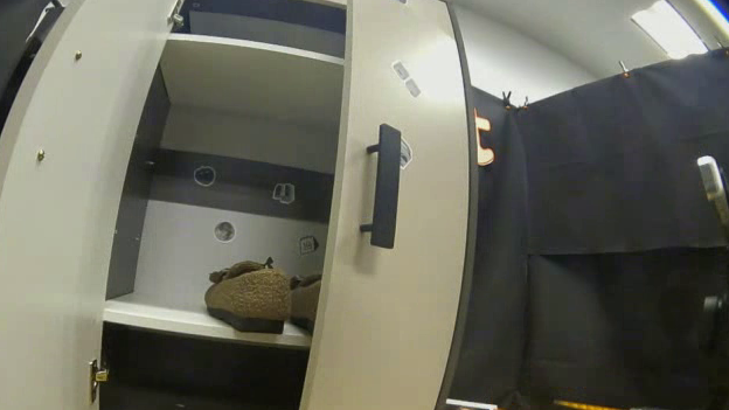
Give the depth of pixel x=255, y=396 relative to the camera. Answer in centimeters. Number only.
55.7
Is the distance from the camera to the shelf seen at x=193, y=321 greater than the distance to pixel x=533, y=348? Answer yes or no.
No.
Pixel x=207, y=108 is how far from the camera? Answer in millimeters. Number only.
703
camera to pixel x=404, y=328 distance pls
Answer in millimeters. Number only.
388
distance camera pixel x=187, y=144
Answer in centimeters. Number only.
68.3
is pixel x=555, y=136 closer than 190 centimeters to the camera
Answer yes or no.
Yes.
